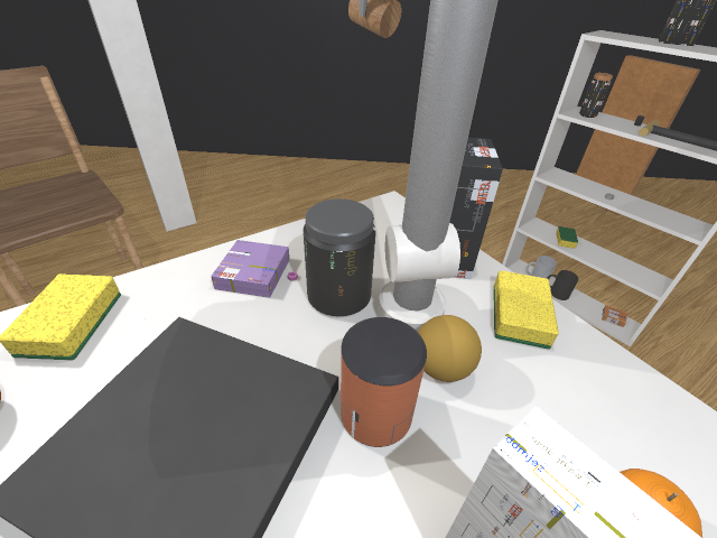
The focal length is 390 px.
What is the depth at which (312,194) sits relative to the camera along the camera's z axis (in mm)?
2456

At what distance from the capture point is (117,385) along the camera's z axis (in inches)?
15.43

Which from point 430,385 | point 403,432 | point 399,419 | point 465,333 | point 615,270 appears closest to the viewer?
point 399,419

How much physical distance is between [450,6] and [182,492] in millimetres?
427

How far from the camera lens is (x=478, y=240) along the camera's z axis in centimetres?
53.0

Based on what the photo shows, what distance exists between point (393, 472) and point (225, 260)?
35.1 cm

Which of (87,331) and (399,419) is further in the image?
(87,331)

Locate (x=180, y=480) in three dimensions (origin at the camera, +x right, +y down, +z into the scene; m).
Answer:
(-0.148, 0.176, 0.325)

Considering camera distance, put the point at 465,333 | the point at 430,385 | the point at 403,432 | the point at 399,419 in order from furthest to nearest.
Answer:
1. the point at 430,385
2. the point at 465,333
3. the point at 403,432
4. the point at 399,419

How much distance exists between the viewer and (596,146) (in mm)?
2358

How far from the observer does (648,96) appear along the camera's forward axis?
6.765 ft

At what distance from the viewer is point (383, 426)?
350 mm

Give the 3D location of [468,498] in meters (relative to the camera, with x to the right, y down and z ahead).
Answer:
(0.064, 0.134, 0.228)

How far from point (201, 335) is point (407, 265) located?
0.807 feet

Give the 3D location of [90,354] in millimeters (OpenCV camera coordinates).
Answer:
(-309, 99, 449)

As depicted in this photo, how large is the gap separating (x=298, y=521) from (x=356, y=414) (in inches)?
3.85

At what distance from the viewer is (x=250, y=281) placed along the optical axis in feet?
1.698

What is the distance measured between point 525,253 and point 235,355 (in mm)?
1923

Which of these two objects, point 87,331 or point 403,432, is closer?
point 403,432

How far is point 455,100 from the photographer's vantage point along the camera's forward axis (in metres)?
0.317

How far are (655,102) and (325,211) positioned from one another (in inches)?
93.85

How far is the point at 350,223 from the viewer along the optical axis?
0.442 m

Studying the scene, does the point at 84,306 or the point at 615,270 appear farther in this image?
the point at 615,270
